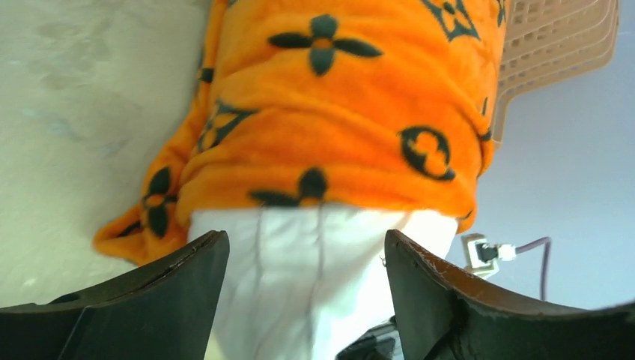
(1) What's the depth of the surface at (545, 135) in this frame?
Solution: about 0.766 m
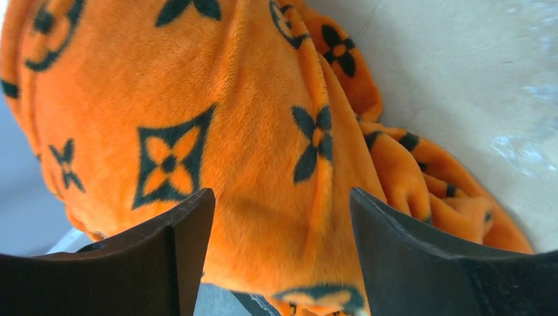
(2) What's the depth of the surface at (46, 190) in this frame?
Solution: about 0.705 m
